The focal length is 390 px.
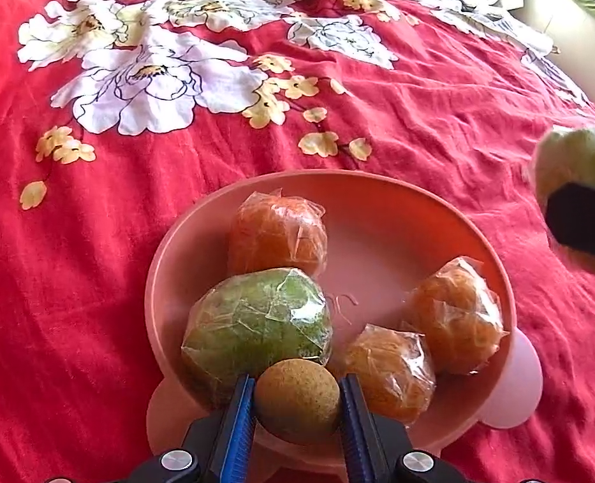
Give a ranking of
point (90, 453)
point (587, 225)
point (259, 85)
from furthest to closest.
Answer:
point (259, 85), point (90, 453), point (587, 225)

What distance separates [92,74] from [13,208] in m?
0.14

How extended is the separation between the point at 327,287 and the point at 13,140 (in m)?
0.21

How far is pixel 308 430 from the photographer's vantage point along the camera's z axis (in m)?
0.10

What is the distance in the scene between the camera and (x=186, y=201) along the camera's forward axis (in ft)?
0.60

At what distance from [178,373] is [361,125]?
0.592 ft

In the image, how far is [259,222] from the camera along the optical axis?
0.15 metres

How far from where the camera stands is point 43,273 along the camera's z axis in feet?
0.46

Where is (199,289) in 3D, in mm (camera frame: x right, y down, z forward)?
(-39, 18, 150)

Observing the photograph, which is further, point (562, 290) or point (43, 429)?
point (562, 290)

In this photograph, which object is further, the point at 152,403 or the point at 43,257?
the point at 43,257

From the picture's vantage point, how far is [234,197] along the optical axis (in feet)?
0.57

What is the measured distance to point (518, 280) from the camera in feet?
0.61

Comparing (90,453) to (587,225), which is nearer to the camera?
(587,225)

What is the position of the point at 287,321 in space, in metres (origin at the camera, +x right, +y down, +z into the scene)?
(-0.003, 0.025, 0.123)

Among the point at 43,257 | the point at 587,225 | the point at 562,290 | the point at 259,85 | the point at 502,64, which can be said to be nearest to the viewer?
the point at 587,225

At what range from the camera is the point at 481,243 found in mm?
175

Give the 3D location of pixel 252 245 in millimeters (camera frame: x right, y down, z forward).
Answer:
(-17, 1, 151)

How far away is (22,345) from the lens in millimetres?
123

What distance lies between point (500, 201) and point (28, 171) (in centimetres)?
28.1

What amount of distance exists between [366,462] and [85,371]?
4.12 inches

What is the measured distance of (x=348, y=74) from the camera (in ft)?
0.92

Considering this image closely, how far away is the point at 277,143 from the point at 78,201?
111mm
